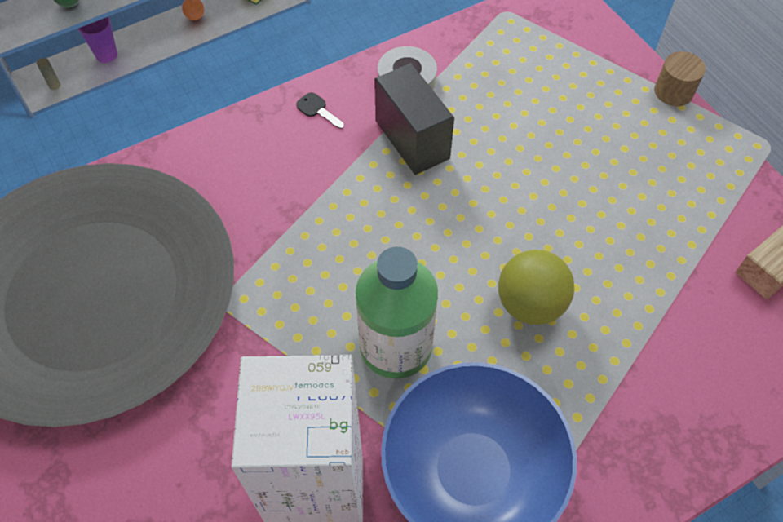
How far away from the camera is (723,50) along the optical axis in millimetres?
1138

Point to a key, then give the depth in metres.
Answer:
[316,108], 0.850 metres

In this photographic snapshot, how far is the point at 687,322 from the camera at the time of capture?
2.377ft

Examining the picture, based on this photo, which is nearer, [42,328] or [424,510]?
[424,510]

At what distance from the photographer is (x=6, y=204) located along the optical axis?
0.76 m

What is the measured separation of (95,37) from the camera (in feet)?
6.67

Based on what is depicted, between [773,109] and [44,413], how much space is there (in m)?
0.99

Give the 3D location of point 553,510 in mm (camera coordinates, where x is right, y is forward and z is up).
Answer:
(123, 605, -189)

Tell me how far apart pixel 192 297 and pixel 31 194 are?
198 mm

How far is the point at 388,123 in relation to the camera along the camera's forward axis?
0.81 metres

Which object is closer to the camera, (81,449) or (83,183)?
(81,449)

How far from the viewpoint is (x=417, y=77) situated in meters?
0.79

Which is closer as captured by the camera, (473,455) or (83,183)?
(473,455)

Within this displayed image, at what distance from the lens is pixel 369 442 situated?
26.27 inches

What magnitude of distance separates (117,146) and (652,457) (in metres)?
1.67

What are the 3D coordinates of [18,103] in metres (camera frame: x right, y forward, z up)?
(-0.967, 2.066, 0.407)

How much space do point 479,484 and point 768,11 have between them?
30.21 inches

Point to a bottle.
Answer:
(396, 314)

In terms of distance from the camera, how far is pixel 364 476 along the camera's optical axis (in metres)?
0.65
